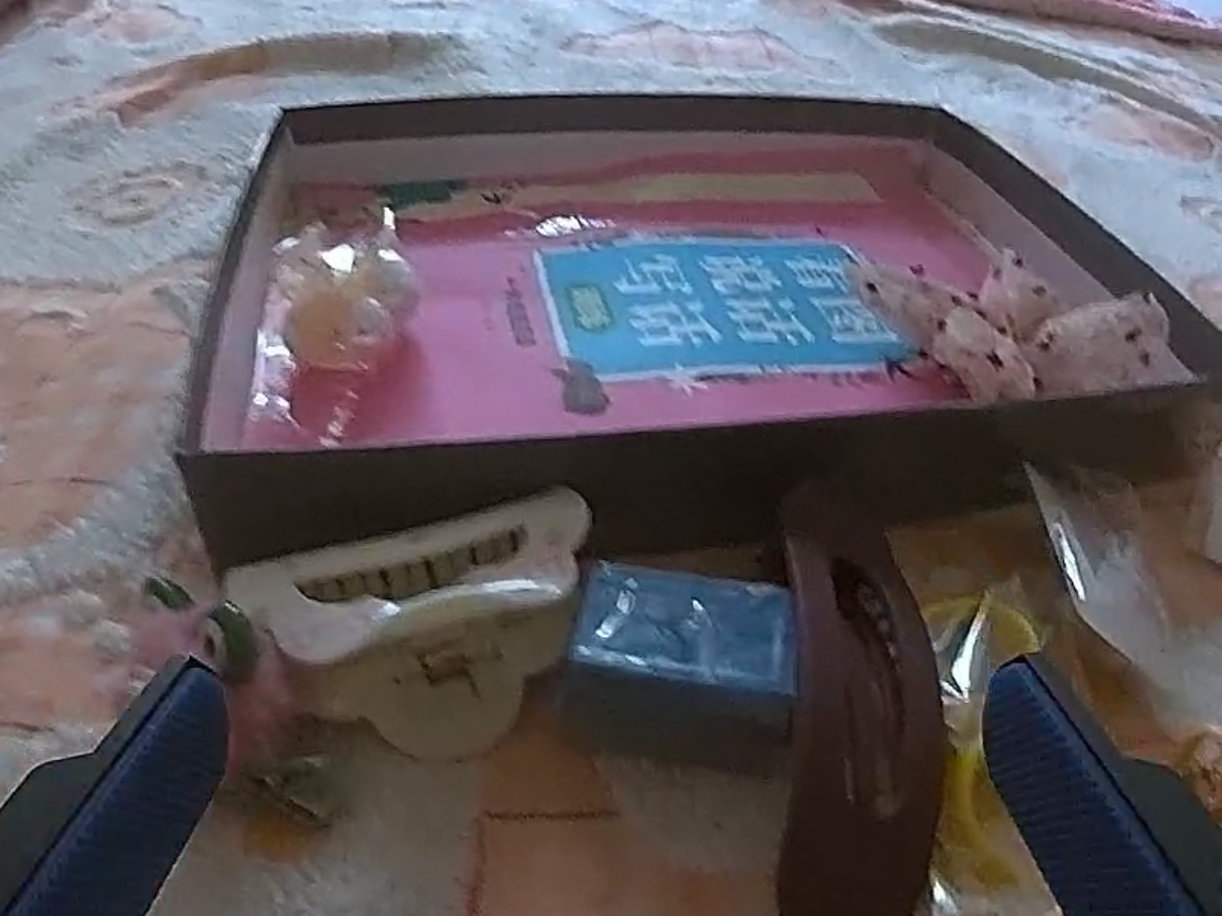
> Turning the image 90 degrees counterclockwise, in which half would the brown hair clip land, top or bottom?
top
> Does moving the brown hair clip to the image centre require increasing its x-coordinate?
no
